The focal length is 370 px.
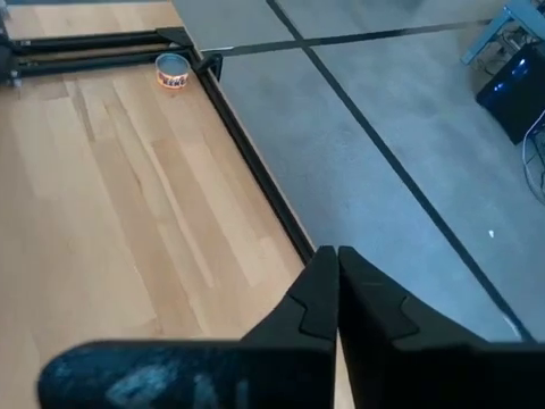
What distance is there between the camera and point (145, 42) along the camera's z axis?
2.540 ft

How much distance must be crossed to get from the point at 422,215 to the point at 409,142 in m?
0.512

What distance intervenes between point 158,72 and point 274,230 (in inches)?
15.14

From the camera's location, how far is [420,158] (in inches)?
83.74

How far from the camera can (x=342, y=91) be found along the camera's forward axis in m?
2.250

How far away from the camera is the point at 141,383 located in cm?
3.5

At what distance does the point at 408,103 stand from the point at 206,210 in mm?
2127

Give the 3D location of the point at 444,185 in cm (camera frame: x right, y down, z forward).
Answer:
(99.7, -10.9, 206.4)

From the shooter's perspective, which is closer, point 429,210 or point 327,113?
point 429,210

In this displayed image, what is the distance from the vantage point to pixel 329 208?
1.765m

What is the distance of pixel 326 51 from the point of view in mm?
2426

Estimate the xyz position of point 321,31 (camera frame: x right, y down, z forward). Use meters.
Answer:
(0.348, -1.211, 2.534)

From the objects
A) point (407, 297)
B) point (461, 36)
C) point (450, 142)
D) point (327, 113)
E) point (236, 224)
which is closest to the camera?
point (407, 297)

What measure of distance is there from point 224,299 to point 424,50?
113.20 inches

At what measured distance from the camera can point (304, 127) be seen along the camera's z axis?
1.998m

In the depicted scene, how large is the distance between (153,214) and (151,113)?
0.216 meters

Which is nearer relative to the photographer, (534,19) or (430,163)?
(430,163)

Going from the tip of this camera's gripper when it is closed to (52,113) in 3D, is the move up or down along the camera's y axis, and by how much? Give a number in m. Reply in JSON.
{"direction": "up", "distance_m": 0.174}

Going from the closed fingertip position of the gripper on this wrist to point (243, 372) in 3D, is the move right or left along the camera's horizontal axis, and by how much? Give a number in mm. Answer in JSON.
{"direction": "left", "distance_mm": 20}

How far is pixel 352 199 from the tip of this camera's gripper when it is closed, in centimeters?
176.6

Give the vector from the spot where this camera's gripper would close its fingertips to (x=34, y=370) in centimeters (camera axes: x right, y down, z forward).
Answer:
(-30.2, 18.2, 35.0)

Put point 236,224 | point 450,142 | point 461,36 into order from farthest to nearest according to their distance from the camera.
point 461,36 > point 450,142 > point 236,224

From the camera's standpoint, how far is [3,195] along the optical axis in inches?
21.83

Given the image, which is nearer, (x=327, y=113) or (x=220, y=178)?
(x=220, y=178)

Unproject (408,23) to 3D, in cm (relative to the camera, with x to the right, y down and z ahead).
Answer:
(111.7, -148.9, 292.7)

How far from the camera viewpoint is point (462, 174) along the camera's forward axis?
7.085 feet

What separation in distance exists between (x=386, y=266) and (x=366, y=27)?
193.5 centimetres
